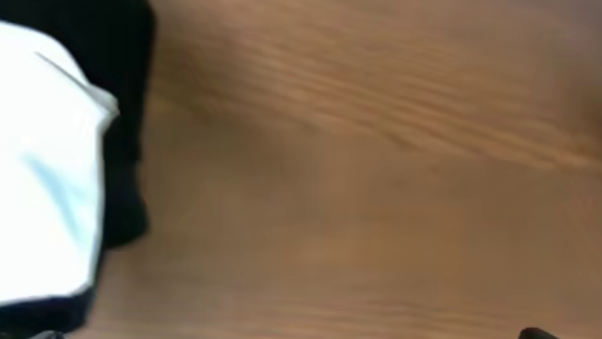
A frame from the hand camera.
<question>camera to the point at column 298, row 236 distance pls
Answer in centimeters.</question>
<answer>Its depth is about 36.7cm.</answer>
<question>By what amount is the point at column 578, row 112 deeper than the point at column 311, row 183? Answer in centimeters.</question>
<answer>It's 13.5cm farther away.</answer>
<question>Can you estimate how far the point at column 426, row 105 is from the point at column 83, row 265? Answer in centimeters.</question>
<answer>Close to 33.4cm.</answer>
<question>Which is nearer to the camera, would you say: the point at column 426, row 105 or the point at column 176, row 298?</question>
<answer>The nearer one is the point at column 176, row 298.</answer>
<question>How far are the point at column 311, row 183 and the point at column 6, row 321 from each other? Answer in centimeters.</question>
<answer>Around 23.2cm.</answer>
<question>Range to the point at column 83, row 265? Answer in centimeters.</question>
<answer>Depth: 23.2cm.</answer>
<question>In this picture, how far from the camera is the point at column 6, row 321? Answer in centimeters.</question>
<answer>It's roughly 26.5cm from the lens.</answer>
